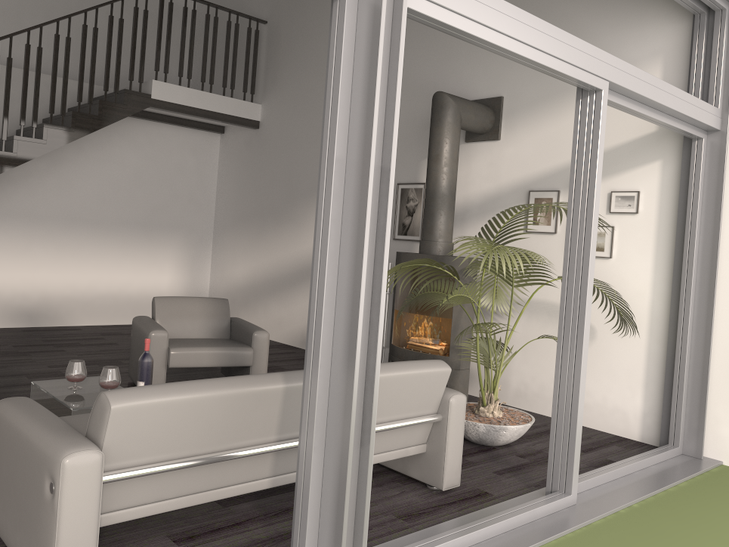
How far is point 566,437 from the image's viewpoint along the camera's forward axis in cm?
351

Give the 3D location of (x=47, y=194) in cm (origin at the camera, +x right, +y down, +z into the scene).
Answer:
(-378, -95, 798)

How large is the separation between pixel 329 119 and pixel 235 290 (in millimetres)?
6899

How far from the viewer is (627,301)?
5004mm

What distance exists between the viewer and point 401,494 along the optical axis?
3.53m

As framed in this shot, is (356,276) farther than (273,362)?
No

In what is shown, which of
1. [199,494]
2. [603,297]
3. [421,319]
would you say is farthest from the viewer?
[421,319]

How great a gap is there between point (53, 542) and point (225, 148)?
25.1ft

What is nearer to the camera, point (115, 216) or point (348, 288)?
point (348, 288)

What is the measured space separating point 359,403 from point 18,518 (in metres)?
1.31

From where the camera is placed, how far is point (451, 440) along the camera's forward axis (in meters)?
3.54

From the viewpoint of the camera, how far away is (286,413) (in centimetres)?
285

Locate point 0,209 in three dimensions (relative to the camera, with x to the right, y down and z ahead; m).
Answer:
(-4.17, -0.73, 7.65)

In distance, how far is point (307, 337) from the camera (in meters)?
2.52

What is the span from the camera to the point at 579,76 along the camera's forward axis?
3.23 metres

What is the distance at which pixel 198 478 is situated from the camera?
8.78ft

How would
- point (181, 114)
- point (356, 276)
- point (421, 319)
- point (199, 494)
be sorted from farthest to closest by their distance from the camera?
point (181, 114) → point (421, 319) → point (199, 494) → point (356, 276)

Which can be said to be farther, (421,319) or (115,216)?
(115,216)

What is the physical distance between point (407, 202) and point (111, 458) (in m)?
4.70

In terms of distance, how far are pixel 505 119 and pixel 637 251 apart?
168cm

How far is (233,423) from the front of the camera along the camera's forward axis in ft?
8.80

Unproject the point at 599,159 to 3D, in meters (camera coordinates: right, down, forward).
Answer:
(1.21, -0.58, 3.42)

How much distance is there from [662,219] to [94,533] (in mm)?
4165
